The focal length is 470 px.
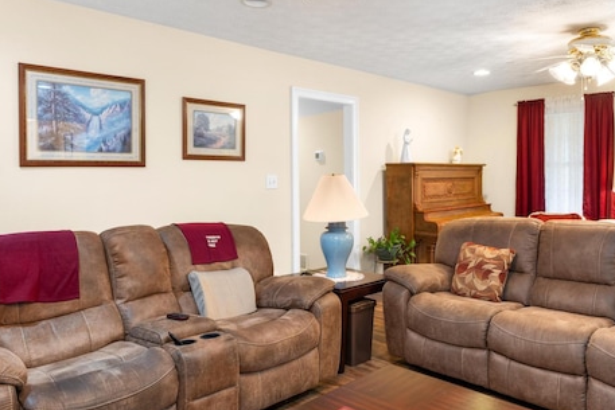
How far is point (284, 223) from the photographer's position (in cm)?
439

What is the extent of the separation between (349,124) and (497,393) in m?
3.06

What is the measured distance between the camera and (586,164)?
532cm

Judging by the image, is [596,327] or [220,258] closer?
[596,327]

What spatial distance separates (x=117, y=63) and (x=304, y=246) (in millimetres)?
3712

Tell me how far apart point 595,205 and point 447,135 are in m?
1.97

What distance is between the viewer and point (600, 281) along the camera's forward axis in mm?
2852

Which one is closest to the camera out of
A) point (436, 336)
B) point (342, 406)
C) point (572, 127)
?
point (342, 406)

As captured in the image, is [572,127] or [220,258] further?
[572,127]

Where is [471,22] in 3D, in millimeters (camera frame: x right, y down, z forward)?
(1193, -1330, 3268)

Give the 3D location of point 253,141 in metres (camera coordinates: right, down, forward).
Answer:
(-0.46, -0.56, 4.14)

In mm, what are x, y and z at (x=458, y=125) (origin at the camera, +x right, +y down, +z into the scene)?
(2091, -1100, 6333)

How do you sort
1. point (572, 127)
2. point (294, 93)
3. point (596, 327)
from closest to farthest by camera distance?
point (596, 327) < point (294, 93) < point (572, 127)

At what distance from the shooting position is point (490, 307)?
295 cm

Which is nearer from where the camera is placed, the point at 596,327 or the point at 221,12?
the point at 596,327

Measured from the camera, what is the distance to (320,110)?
20.9 ft

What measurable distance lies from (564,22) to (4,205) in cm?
392

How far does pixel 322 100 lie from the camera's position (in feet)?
15.5

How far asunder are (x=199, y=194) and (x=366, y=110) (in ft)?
7.17

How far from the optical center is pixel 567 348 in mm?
2467

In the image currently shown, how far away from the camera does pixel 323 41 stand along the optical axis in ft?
12.5

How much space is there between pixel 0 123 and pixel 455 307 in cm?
299

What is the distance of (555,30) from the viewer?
343 cm
